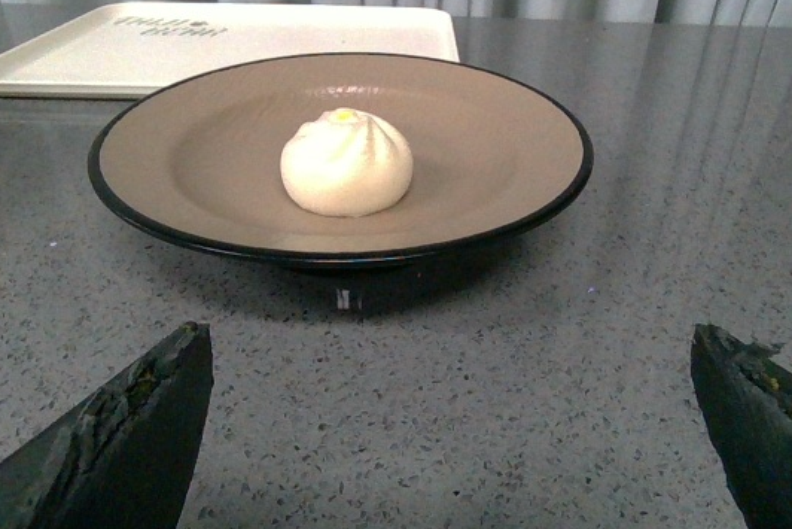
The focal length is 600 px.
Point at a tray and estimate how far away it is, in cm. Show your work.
Position in the image: (124, 51)
Edge pixels: (11, 50), (456, 50)
Apparent span = 456 − 11 = 445 px
Physical span ≈ 37.9 cm
Depth = focal length × physical span ÷ apparent span = 600 × 37.9 ÷ 445 = 51.1 cm
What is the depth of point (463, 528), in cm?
16.2
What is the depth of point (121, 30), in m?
0.600
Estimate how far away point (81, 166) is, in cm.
34.7
